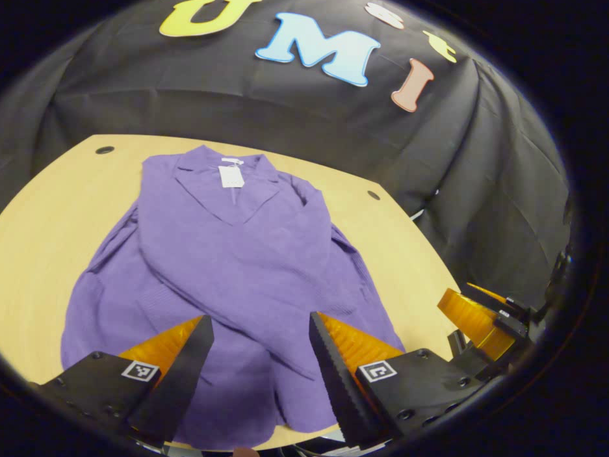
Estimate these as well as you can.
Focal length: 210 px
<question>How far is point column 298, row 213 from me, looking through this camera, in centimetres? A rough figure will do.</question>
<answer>Roughly 44 cm.</answer>
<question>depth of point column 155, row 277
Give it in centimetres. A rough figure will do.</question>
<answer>Roughly 21 cm.</answer>
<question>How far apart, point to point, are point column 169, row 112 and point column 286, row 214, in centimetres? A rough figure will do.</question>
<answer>Roughly 61 cm.</answer>
